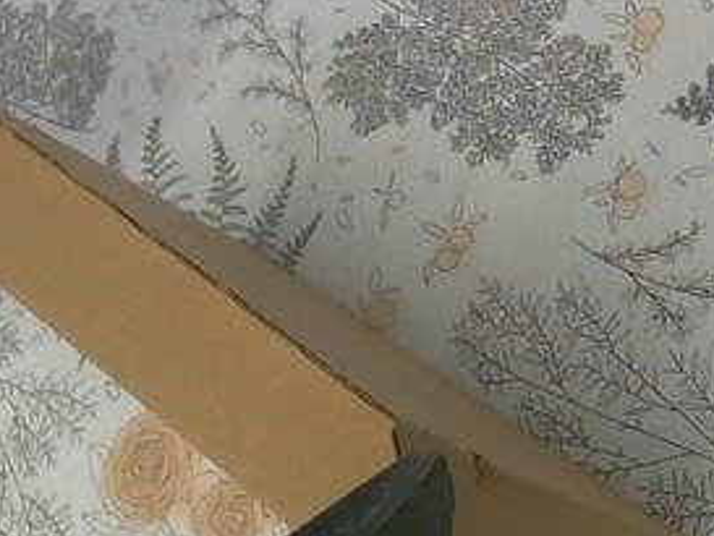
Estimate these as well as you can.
Query: What distance is the spot at pixel (602, 226) from the camera at, in mm? Use a full sentence.
Result: The depth of the spot at pixel (602, 226) is 354 millimetres.
Query: What distance is the spot at pixel (126, 317) from the camera at, in mm? Use a full sentence.
Result: The depth of the spot at pixel (126, 317) is 257 millimetres.
Query: What distance is the spot at pixel (385, 403) from the camera at, in mm? Use a full sentence.
Result: The depth of the spot at pixel (385, 403) is 219 millimetres.
